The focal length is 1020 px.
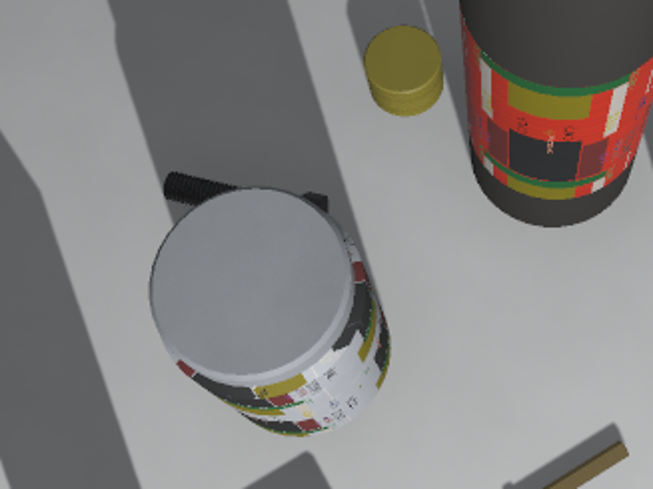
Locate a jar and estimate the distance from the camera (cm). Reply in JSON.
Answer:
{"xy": [270, 310], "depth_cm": 40.3}

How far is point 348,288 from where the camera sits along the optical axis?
1.321 feet

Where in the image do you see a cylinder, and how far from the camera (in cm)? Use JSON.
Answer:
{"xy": [404, 70], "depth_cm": 53.9}

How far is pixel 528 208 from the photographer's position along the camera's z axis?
50.9cm

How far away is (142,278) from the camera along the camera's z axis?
55.5 cm

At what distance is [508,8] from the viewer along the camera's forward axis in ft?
1.143

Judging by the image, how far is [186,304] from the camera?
1.345ft

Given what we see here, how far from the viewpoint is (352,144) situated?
562mm

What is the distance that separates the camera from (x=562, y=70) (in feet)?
1.218

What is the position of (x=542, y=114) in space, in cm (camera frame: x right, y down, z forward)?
(8.8, -5.3, 40.8)

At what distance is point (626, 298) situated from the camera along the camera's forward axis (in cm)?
50.8
